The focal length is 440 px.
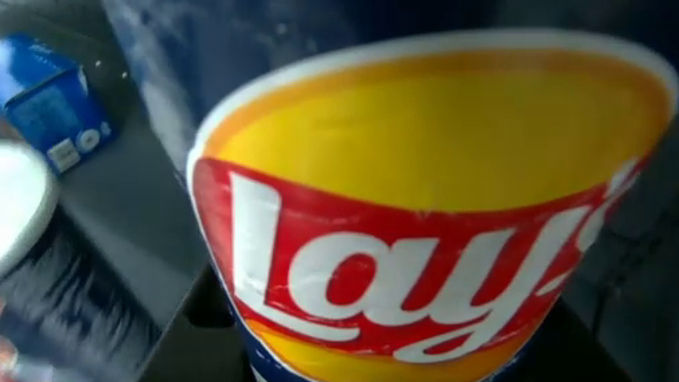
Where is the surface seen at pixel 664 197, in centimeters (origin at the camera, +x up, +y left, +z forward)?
(-0.4, -20.9, 28.4)

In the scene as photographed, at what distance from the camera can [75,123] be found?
44.6 centimetres

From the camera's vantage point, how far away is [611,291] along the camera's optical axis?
0.362 meters

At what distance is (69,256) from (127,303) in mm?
49

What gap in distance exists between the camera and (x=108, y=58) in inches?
23.50

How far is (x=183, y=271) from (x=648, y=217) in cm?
36.8

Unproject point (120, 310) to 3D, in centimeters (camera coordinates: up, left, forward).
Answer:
(-5.7, 10.4, 20.4)

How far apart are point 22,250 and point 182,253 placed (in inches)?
10.30

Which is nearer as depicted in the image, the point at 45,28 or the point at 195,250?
the point at 195,250

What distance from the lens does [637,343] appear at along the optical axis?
0.343m

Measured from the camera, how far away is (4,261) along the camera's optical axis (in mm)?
146

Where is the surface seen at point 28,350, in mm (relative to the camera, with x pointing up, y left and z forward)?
(-65, 126, 171)

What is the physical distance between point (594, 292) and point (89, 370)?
372 millimetres

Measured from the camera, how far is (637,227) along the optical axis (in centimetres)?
31.0

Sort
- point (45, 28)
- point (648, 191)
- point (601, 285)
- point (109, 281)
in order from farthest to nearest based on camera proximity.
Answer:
point (45, 28)
point (601, 285)
point (648, 191)
point (109, 281)

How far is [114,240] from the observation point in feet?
1.364

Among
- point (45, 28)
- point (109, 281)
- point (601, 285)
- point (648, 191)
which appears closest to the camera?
point (109, 281)

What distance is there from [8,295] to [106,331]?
54 mm

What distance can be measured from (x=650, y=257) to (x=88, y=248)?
36.2 cm

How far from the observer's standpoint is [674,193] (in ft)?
0.919

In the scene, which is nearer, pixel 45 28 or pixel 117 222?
pixel 117 222

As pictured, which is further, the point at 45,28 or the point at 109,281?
the point at 45,28

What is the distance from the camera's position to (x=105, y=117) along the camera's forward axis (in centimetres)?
47.6
